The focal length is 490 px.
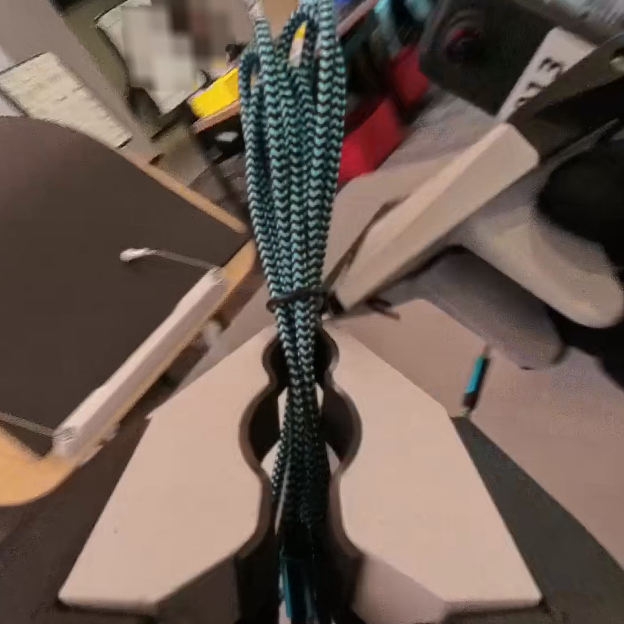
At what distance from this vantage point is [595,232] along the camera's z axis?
13.7 cm

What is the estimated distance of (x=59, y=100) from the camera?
153.9 centimetres

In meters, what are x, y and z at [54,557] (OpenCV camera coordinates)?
(-0.036, 0.035, 0.064)

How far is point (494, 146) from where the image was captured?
0.13 metres

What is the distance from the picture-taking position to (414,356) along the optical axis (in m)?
0.51

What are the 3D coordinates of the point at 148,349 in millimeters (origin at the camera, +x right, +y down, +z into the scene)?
(-139, 36, 408)

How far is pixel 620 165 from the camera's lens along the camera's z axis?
138 mm

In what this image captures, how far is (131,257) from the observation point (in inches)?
18.33

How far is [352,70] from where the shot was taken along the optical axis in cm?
330.0

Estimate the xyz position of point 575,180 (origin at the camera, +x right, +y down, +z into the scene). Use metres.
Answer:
(0.070, -0.033, 0.136)

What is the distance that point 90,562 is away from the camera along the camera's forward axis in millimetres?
63

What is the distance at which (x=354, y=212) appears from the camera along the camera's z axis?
0.87 m
